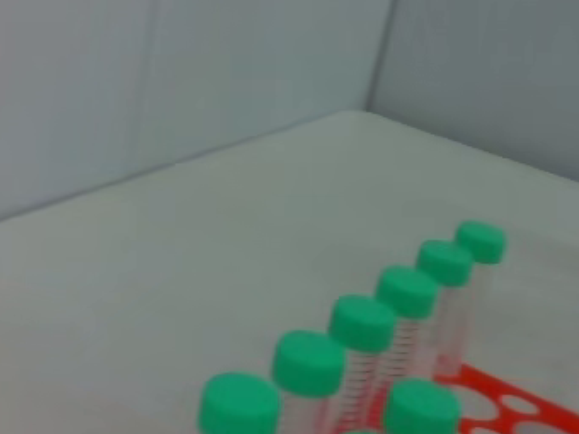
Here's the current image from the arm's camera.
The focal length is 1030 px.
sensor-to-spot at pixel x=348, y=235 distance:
69.9 cm
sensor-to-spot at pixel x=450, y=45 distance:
96.2 cm
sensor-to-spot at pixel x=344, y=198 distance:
76.8 cm
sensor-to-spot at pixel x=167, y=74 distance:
70.1 cm
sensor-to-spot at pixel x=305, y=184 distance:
77.7 cm
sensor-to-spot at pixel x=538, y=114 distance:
94.5 cm
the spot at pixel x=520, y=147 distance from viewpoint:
96.1 cm
